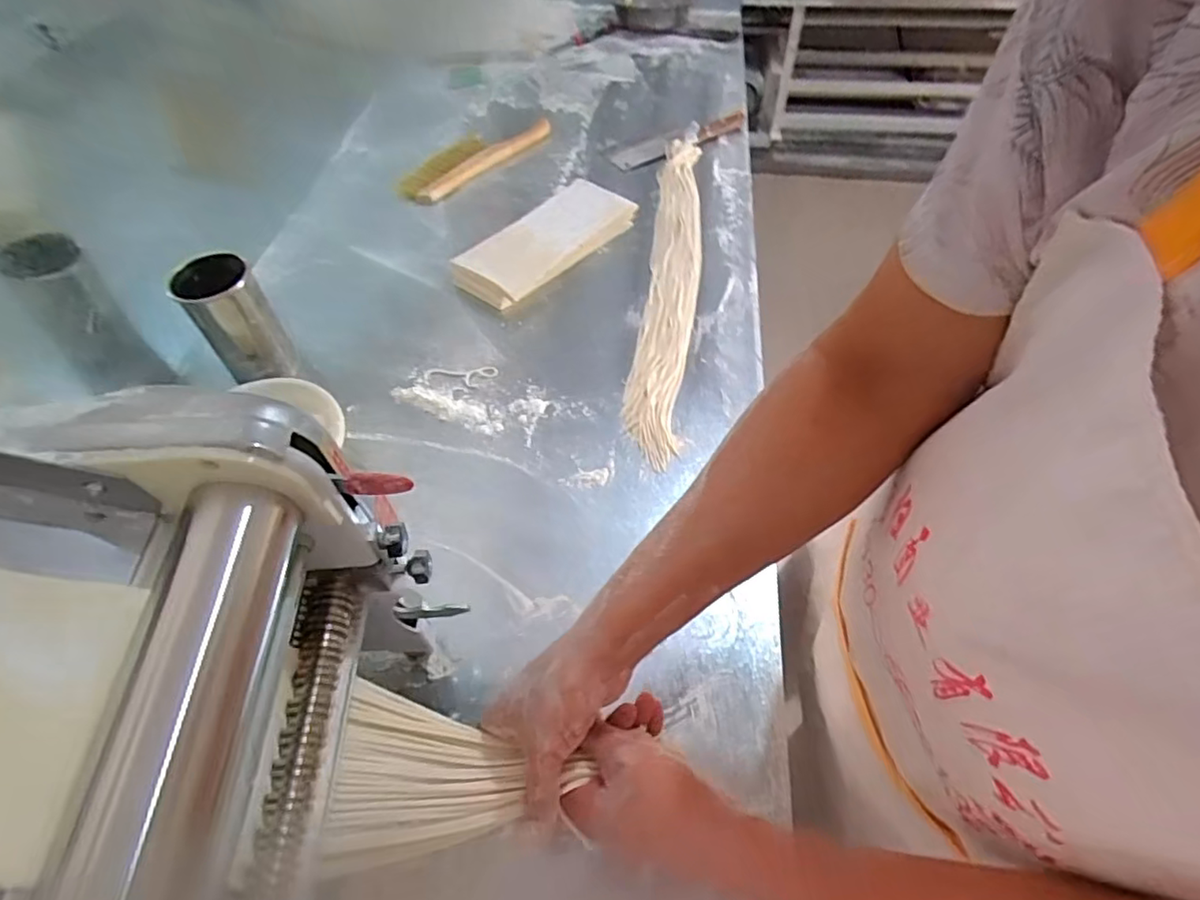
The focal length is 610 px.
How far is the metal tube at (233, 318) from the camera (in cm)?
77.3
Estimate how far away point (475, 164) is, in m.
1.123
